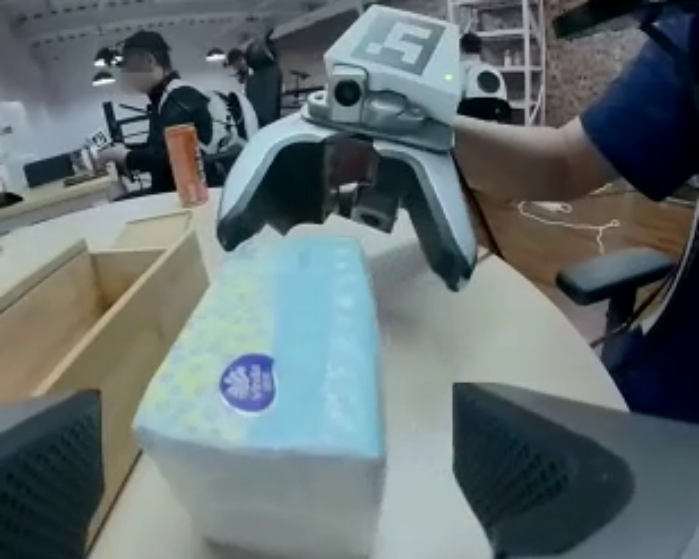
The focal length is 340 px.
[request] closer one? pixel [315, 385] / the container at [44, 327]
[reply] Pixel [315, 385].
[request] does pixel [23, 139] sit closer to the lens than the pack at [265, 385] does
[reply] No.
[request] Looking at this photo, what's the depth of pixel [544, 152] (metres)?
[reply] 0.342 metres.
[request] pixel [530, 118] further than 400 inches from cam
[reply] No.
